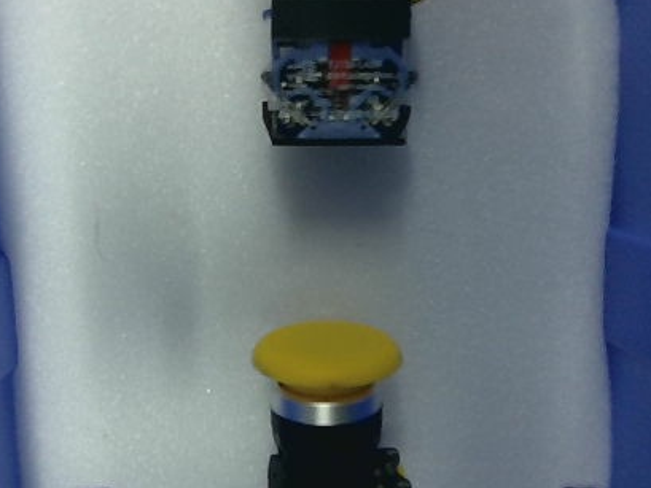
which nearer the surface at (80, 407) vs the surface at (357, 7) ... surface at (357, 7)
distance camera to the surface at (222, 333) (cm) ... 21.1
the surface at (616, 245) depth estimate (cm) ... 20.5
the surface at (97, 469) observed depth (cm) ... 21.4
